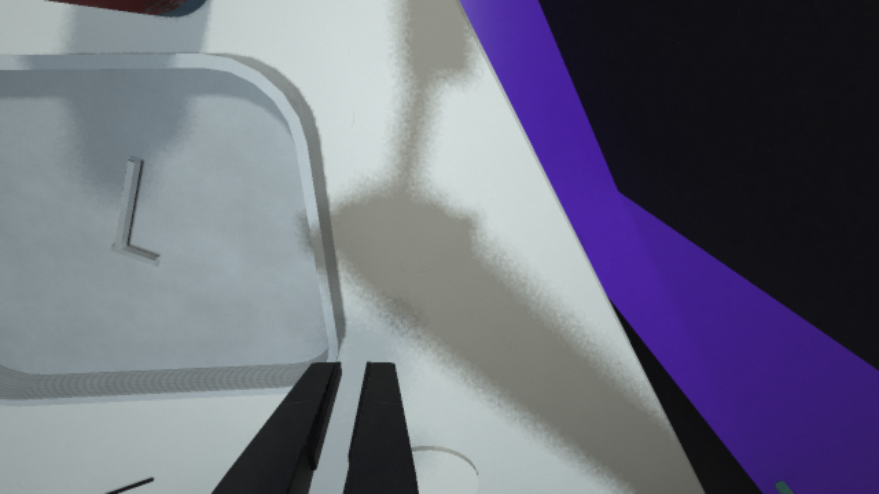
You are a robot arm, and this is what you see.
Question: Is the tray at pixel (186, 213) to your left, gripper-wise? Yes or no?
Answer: yes

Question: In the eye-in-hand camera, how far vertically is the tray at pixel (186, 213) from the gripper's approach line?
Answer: up 0.005 m

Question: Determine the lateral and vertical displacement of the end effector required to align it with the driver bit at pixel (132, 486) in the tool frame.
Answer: left 0.219 m, down 0.229 m

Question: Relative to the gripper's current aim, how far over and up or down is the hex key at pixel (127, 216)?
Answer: left 0.141 m, up 0.006 m

